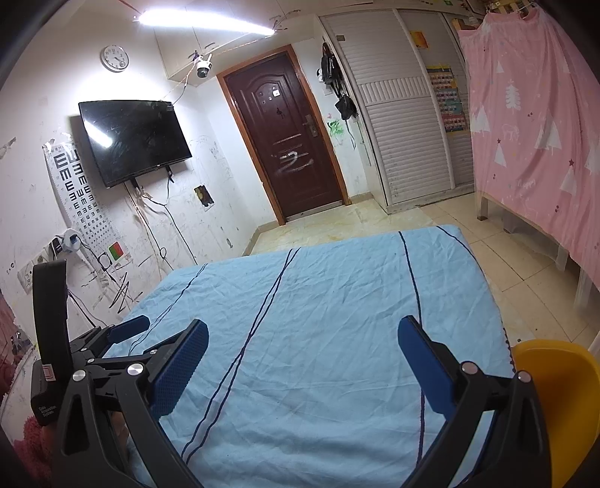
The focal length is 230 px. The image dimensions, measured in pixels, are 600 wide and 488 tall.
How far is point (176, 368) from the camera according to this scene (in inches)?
2.90

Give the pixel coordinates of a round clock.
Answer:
[114, 58]

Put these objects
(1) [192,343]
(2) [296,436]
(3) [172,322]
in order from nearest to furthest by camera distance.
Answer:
(1) [192,343] < (2) [296,436] < (3) [172,322]

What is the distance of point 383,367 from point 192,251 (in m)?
1.572

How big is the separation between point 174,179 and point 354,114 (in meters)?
1.555

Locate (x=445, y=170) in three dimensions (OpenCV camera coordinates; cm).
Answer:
(137.5, -82.3, 178.2)

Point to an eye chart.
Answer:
(81,195)

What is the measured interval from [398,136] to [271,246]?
1.630 meters

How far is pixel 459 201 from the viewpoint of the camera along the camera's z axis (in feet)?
5.866

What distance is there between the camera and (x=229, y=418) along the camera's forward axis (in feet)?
0.473

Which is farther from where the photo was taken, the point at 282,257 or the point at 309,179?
the point at 309,179

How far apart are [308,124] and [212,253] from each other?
169.9 centimetres

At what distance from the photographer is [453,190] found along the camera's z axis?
1.847m

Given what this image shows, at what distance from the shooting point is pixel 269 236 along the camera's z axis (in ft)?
8.642

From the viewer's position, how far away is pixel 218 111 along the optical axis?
2.098 metres

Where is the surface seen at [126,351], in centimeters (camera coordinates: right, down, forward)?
(-27.6, 14.9, 26.0)

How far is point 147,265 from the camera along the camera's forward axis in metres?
1.046

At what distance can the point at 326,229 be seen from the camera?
2237mm

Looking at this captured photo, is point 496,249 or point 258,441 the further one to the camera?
point 496,249
